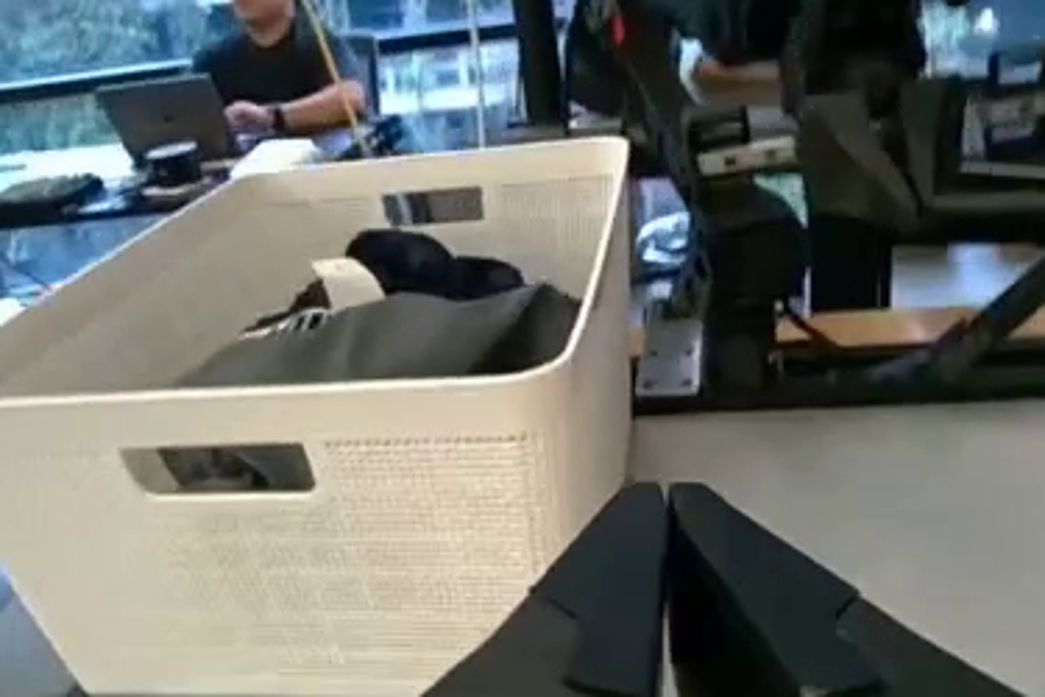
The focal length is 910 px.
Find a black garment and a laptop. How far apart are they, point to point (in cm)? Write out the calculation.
Black garment: pixel (271, 73), depth: about 237.2 cm
Laptop: pixel (165, 110), depth: about 217.2 cm
Gap in the image plane: about 24.7 cm
Depth gap = 237.2 - 217.2 = 20.0 cm
Total distance = sqrt(gap in the image plane^2 + depth gap^2) = sqrt(24.7^2 + 20.0^2) = 31.8 cm
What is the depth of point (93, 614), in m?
0.432
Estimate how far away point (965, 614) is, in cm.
49.9
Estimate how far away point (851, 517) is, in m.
0.586
